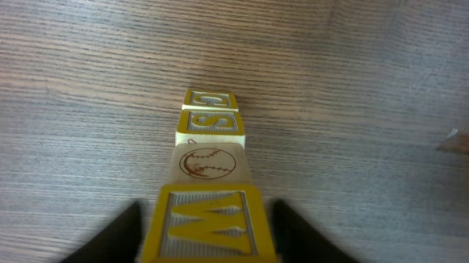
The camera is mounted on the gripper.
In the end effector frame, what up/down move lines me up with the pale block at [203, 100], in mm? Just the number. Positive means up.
16

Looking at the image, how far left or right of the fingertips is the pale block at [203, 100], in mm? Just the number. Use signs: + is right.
-4

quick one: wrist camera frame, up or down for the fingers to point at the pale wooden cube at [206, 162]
up

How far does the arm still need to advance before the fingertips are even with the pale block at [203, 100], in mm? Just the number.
66

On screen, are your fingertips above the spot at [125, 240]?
yes

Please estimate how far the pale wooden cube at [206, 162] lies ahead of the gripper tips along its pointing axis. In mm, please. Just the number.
8

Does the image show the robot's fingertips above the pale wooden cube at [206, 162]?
no

